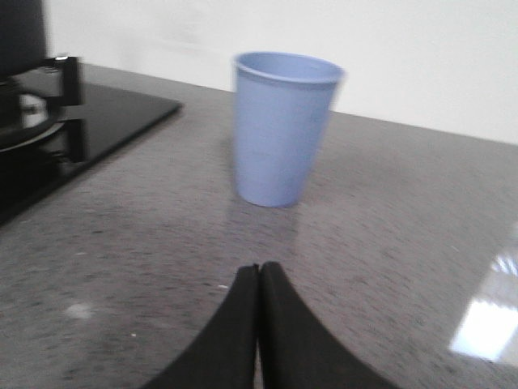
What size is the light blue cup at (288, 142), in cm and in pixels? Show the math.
True size ~ 12.7 cm
Endpoints: (288, 206), (289, 54)
Apparent size = sqrt((289 - 288)**2 + (206 - 54)**2) = 152 px
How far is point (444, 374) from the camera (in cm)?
20.3
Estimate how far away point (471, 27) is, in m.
0.476
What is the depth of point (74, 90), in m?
0.407
